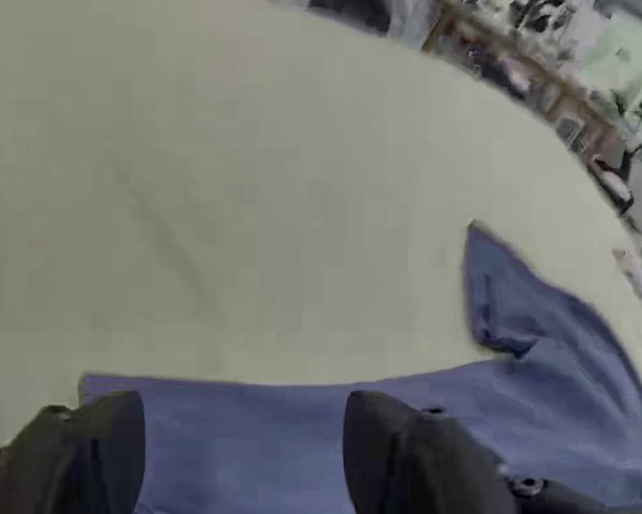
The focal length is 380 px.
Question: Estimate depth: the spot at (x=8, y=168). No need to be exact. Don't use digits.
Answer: Seventeen centimetres.

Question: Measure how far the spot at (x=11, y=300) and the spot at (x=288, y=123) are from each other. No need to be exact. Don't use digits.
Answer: Twenty-eight centimetres.

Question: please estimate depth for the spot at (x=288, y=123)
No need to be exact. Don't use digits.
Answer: Thirty-four centimetres.

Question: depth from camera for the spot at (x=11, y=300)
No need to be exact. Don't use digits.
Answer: Fourteen centimetres.

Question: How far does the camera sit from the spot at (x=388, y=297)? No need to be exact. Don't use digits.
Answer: Twenty-seven centimetres.

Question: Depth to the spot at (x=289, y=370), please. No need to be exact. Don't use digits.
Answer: Twenty centimetres.

